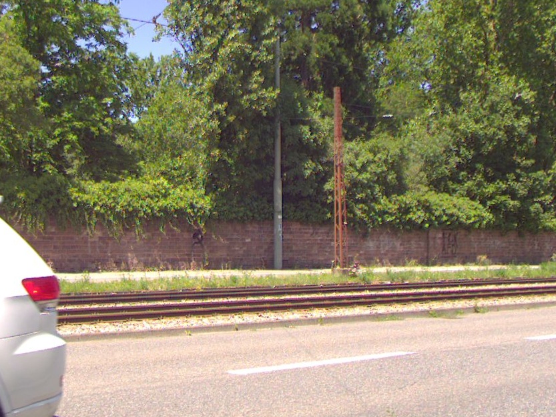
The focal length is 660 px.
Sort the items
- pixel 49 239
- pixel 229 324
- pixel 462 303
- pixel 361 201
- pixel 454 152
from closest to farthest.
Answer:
pixel 49 239
pixel 229 324
pixel 462 303
pixel 361 201
pixel 454 152

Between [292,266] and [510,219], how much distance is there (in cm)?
1724

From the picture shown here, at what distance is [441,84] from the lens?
48905 mm

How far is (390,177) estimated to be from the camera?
35128 mm

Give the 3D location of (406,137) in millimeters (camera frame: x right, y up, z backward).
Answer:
(7396, 4049, -41751)

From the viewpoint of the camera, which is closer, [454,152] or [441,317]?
[441,317]

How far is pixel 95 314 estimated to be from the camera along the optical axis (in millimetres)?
3666

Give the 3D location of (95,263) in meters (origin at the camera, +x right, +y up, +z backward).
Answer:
(-1.10, -0.32, -3.83)

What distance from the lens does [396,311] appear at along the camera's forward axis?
48.3ft

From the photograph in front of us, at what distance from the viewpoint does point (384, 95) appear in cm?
5105

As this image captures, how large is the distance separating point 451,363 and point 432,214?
95.1 ft

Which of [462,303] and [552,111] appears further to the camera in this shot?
[552,111]

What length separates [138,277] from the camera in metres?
4.02

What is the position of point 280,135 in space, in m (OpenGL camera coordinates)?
(0.01, 3.67, -34.97)

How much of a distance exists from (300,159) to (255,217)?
313cm

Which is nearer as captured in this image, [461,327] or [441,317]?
[461,327]

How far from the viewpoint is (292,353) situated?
8984mm

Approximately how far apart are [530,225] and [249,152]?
21901 millimetres

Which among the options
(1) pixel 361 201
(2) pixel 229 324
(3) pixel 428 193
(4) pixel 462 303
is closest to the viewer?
(2) pixel 229 324

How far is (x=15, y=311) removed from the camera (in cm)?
332

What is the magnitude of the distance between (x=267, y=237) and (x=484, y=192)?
1575 cm

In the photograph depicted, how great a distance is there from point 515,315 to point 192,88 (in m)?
19.4

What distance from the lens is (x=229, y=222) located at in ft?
94.3
